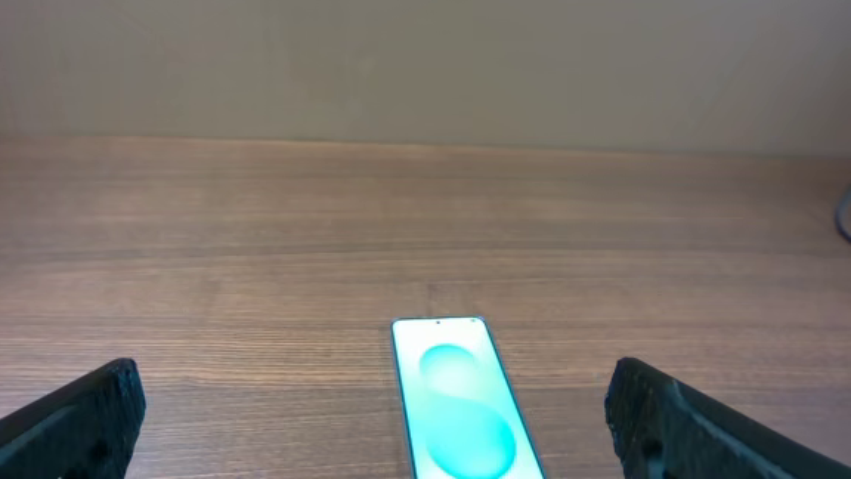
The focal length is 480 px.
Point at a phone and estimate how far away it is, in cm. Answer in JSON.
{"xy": [469, 435], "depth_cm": 27.1}
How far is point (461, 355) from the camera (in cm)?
32.0
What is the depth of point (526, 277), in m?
0.405
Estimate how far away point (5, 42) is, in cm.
54.7
